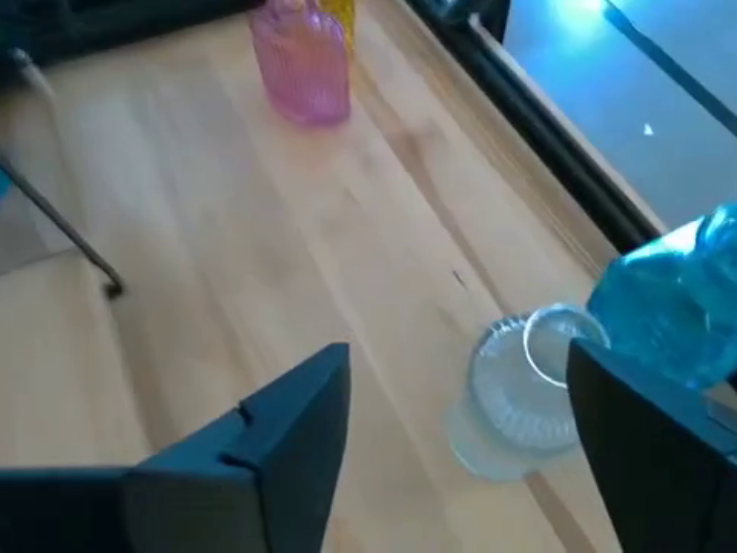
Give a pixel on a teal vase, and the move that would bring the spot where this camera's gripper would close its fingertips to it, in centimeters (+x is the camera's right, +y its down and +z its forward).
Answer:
(711, 300), offset (12.1, -0.9, 8.6)

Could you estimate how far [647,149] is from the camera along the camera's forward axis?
1492 mm

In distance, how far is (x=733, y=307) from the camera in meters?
0.190

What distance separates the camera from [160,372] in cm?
29.6

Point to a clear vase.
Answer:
(518, 390)

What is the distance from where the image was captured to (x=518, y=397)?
0.186 m

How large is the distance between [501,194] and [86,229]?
0.282 metres

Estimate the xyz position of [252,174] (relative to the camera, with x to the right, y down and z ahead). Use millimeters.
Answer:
(-82, -73, 367)

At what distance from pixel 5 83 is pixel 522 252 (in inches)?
16.38

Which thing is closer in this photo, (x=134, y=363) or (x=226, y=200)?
(x=134, y=363)

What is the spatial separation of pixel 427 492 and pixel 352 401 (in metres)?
0.063

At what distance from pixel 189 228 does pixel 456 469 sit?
228 mm

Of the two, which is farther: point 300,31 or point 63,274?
point 300,31

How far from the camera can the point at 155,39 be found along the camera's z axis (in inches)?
17.38

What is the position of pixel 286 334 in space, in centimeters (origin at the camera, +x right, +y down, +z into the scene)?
(-4.8, 3.4, 30.6)

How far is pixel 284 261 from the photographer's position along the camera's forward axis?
330mm

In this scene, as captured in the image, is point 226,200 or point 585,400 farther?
point 226,200

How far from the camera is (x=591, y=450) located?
3.54 inches

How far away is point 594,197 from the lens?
1.105 ft
